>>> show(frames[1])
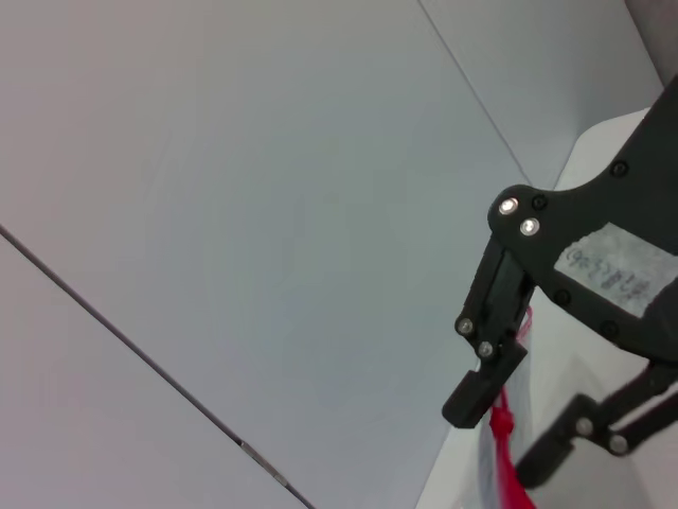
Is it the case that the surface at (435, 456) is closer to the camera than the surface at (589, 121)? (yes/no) Yes.
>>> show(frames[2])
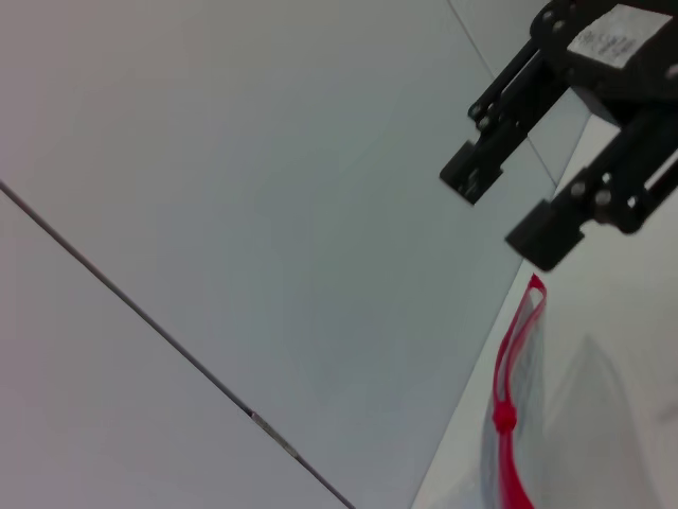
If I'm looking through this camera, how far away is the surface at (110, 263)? In this image, the depth of the surface at (110, 263) is roughly 35.8 centimetres.
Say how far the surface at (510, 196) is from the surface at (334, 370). A string stretched from the surface at (510, 196) to the surface at (334, 370) would measure 30.2 centimetres.
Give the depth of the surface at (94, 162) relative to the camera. The distance between the lens and the surface at (94, 162) is 35.6 centimetres.
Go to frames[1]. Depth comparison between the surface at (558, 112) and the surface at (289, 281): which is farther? Looking at the surface at (558, 112) and the surface at (289, 281), the one further back is the surface at (558, 112).
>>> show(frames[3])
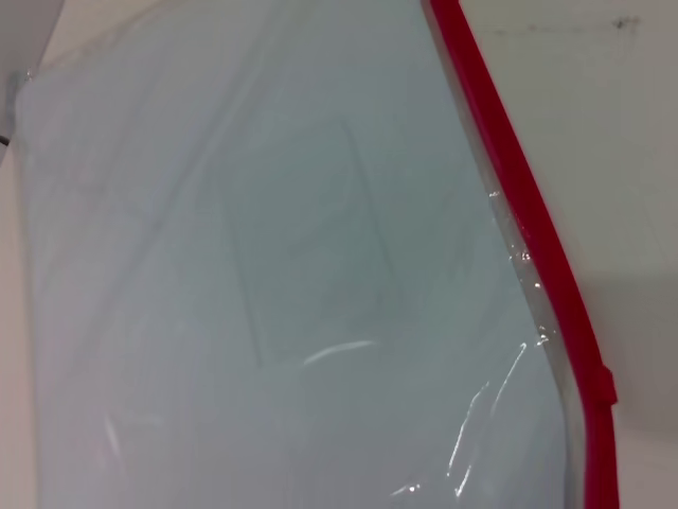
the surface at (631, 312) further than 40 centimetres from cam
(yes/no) No.
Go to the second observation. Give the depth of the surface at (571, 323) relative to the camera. The scene depth at the surface at (571, 323) is 53.3 centimetres.
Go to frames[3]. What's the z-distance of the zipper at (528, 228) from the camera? The zipper at (528, 228) appears at a camera distance of 22.3 centimetres.
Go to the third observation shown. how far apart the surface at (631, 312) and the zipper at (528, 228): Taking depth into account, the surface at (631, 312) and the zipper at (528, 228) are 4.2 centimetres apart.
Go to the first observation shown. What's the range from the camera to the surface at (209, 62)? Measured from the camera, the surface at (209, 62) is 42.7 centimetres away.
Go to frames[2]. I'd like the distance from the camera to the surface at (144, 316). The surface at (144, 316) lies at roughly 37.0 centimetres from the camera.
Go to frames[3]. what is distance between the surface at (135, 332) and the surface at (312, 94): The surface at (312, 94) lies at a distance from the surface at (135, 332) of about 13.3 centimetres.
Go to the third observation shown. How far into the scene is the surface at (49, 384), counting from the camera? The camera is separated from the surface at (49, 384) by 31.1 centimetres.
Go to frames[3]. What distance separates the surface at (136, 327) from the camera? The depth of the surface at (136, 327) is 29.5 centimetres.
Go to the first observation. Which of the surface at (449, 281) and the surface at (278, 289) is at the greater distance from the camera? Comparing the surface at (278, 289) and the surface at (449, 281), the more distant object is the surface at (449, 281).
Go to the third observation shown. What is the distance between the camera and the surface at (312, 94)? From where the picture was taken, the surface at (312, 94) is about 28.1 centimetres away.
